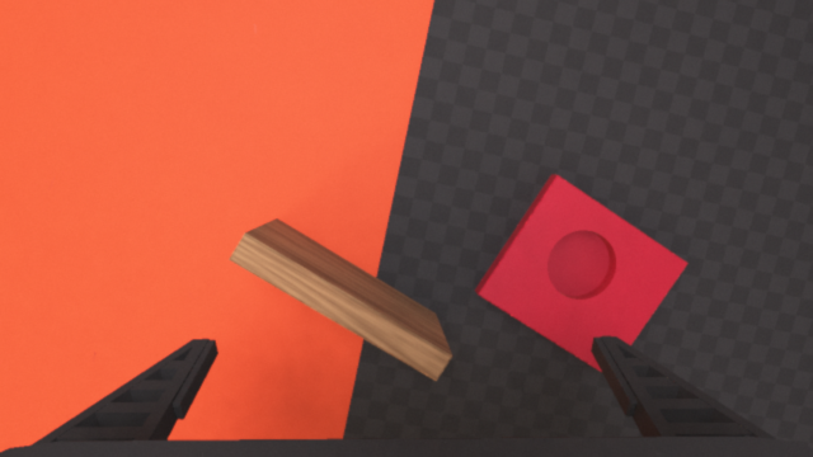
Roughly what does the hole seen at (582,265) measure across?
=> about 3 cm
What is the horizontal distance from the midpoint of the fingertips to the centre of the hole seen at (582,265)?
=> about 8 cm
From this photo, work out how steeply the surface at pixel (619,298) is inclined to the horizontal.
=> about 0 degrees
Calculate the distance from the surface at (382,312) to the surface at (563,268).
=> about 10 cm
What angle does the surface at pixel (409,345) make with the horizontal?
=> about 0 degrees
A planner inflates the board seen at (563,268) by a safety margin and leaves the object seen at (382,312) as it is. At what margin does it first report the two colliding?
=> about 2 cm
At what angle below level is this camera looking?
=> about 83 degrees
